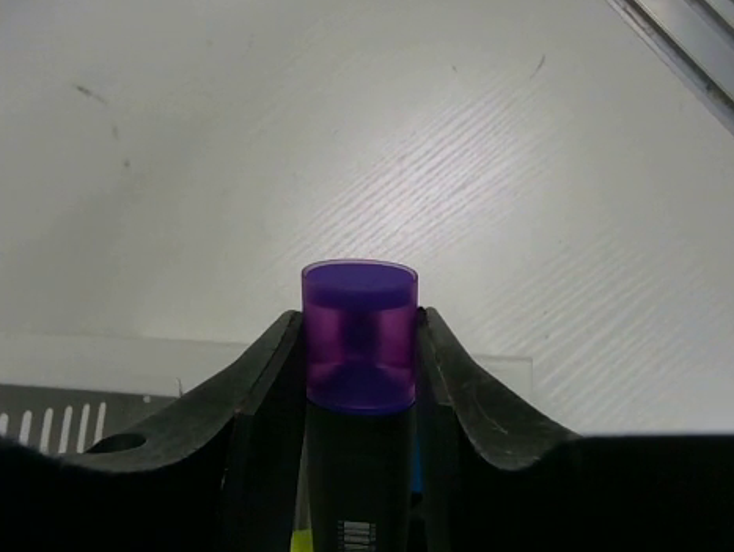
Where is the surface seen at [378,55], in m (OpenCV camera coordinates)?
(0.006, -0.119, 0.330)

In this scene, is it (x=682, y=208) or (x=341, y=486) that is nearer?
(x=341, y=486)

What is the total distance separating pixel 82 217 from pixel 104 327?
6.2cm

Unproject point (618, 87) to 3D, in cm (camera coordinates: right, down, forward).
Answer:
(13.0, -9.7, 31.1)

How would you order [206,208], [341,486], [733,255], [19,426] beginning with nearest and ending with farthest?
[341,486]
[19,426]
[733,255]
[206,208]

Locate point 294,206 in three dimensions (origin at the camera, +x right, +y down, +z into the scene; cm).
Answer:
(-3.8, -3.6, 32.5)

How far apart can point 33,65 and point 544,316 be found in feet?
1.047

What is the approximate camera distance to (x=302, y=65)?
0.335 m

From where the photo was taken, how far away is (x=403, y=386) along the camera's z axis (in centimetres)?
14.3

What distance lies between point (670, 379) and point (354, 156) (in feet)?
0.624

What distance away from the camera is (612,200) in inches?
12.00

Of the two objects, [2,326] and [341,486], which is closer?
[341,486]

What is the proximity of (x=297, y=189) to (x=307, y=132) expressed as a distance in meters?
0.031

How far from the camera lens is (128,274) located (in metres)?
0.333

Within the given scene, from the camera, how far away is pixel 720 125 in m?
0.302

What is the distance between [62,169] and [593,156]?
0.287m

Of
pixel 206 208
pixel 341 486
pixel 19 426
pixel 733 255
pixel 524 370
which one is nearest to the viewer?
pixel 341 486

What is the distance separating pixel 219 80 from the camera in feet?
1.118

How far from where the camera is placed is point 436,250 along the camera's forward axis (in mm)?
313

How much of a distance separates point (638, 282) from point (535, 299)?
51 mm

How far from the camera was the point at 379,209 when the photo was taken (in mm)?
319

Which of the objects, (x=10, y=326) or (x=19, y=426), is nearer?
(x=19, y=426)

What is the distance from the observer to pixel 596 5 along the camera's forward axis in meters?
0.319
